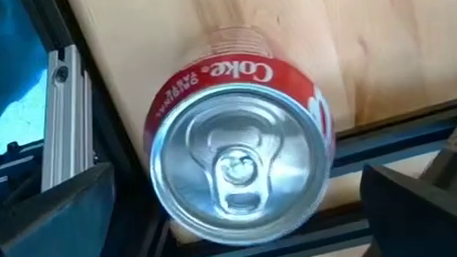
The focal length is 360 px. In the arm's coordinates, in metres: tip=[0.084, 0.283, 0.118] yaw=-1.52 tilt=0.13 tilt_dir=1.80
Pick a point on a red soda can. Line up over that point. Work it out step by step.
Red soda can: pixel (239, 163)
Where the gripper would land: (248, 156)
Gap right in the image ≈ -0.003 m
Gap up in the image ≈ -0.003 m
Image right, in the arm's axes = (cos(yaw), sin(yaw)) = (cos(-1.52), sin(-1.52)) = (0.051, -0.999)
Image up, in the arm's axes = (-sin(yaw), cos(yaw)) = (0.999, 0.051)
Move = gap right × image right + gap up × image up = -0.003 × (0.051, -0.999) + (-0.003) × (0.999, 0.051) = (-0.003, 0.003) m
New position = tip + move = (0.084, 0.283) + (-0.003, 0.003) = (0.081, 0.286) m
Length of the move = √((-0.003)² + 0.003²) = 0.004 m
Lined up before the move (within 0.02 m)? 0.004 < 0.02, so yes
